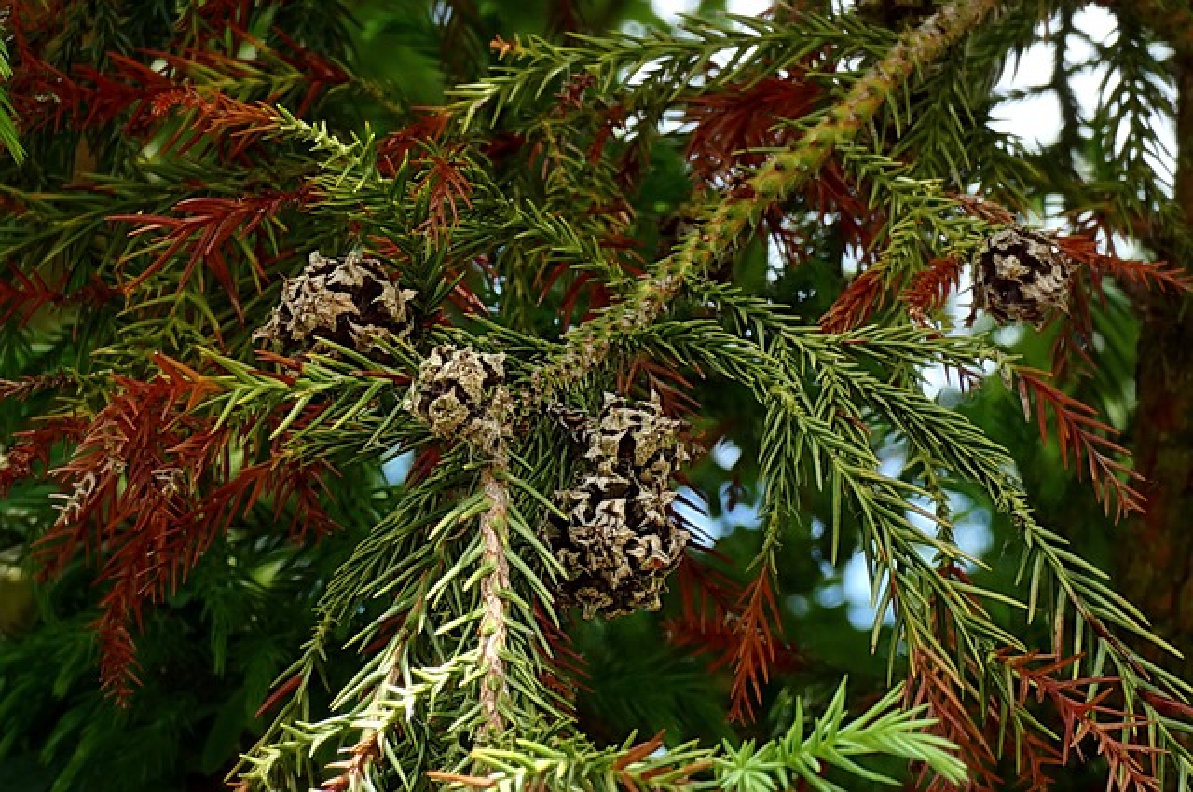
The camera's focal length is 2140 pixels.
> depth of the thin branch stem at pixel (493, 599)
(in mm) No need to be exact. Say it as you would aloud.
Three hundred one millimetres.
> What depth would a depth sensor at the camera report for the evergreen branch at pixel (658, 62), in mm? No need to be exact. Say it as you would aloud.
Four hundred eight millimetres.
> what depth is pixel (123, 235) at
(in mm) No need to be exact. Say it as you would aloud.
Four hundred seven millimetres.
> I'm trying to tell which is farther from the camera, pixel (269, 179) or pixel (353, 185).
Pixel (269, 179).
> how far away is pixel (642, 368) from the camera in this shot
(in mm) No need to be exact. Say it as you would aloud.
Three hundred sixty-one millimetres.
